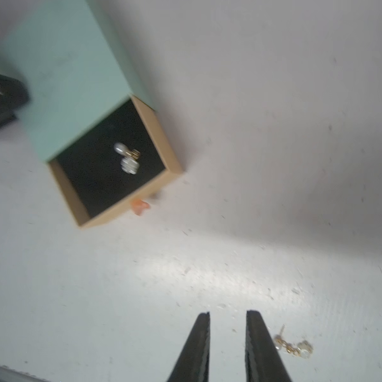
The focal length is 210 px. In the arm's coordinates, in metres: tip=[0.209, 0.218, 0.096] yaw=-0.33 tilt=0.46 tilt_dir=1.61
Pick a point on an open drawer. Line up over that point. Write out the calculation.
Open drawer: at (157, 132)
Going straight down, the gripper lands at: (228, 256)
Error right in the picture ~ -0.055 m
Error up in the picture ~ 0.091 m
Picture right, in the arm's axes = (cos(yaw), sin(yaw)) = (cos(-0.33), sin(-0.33)) = (0.946, -0.324)
Picture up, in the arm's axes = (-sin(yaw), cos(yaw)) = (0.324, 0.946)
Move = error right * picture right + error up * picture up = -0.055 * (0.946, -0.324) + 0.091 * (0.324, 0.946) = (-0.023, 0.104) m
Target = tip + move = (0.209, 0.218) + (-0.023, 0.104) = (0.186, 0.322) m
Distance to move = sqrt((-0.023)**2 + 0.104**2) = 0.107 m
Already lined up (within 0.02 m)? 0.107 >= 0.02, so no
